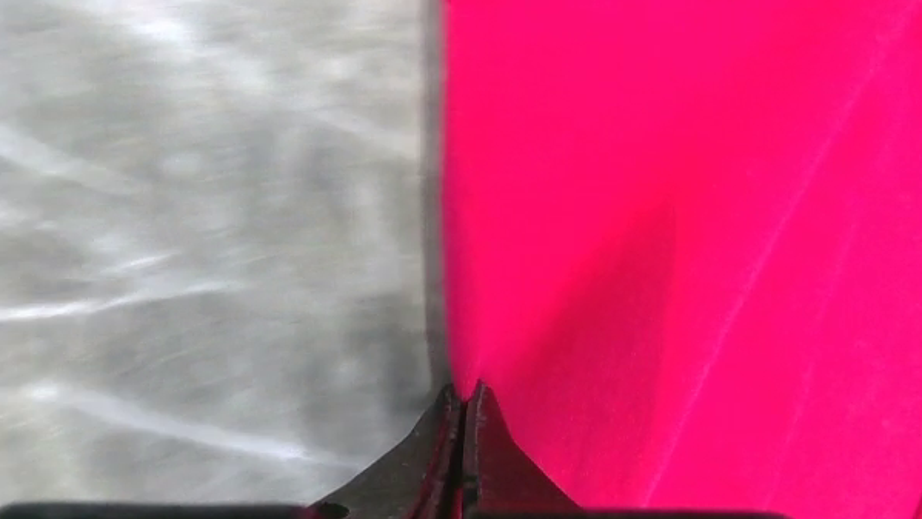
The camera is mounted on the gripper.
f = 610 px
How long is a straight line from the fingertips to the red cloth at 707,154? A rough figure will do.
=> 8 cm
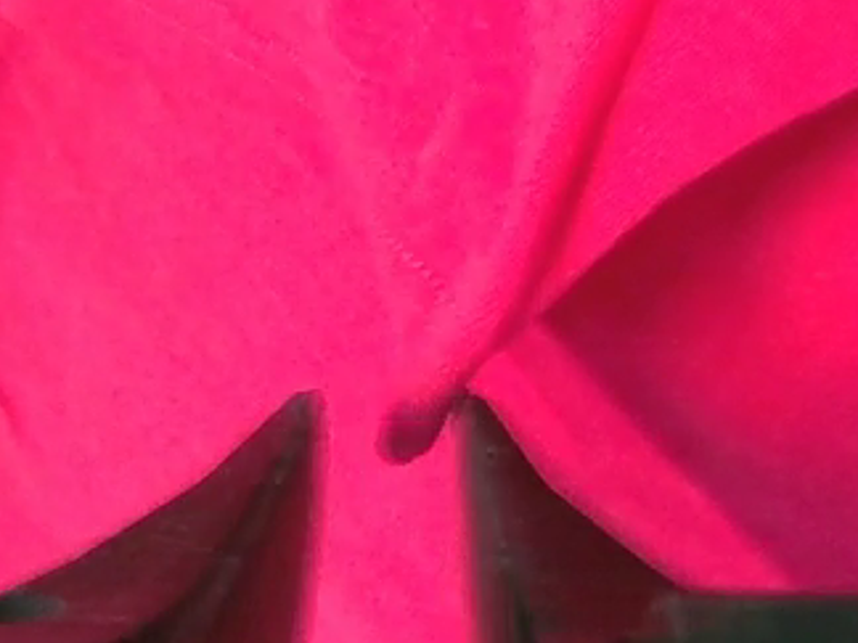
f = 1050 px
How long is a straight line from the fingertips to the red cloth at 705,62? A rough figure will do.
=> 7 cm
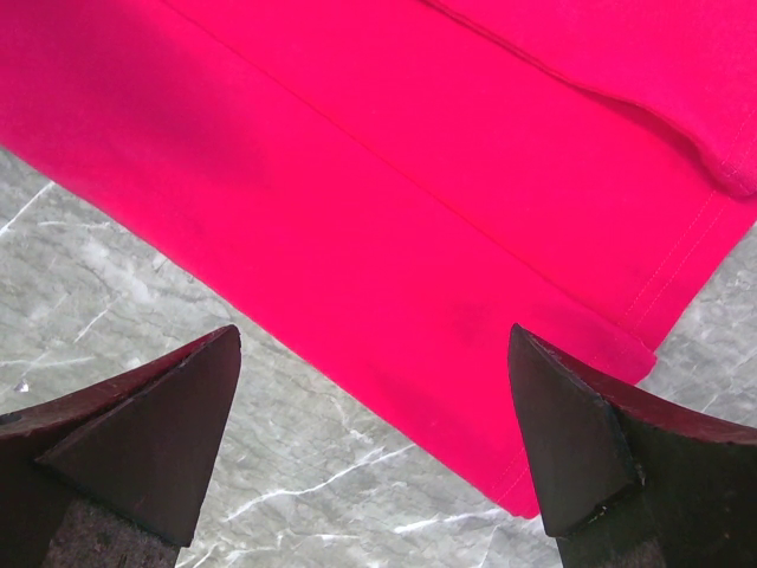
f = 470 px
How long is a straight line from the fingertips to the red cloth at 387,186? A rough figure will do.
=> 11 cm
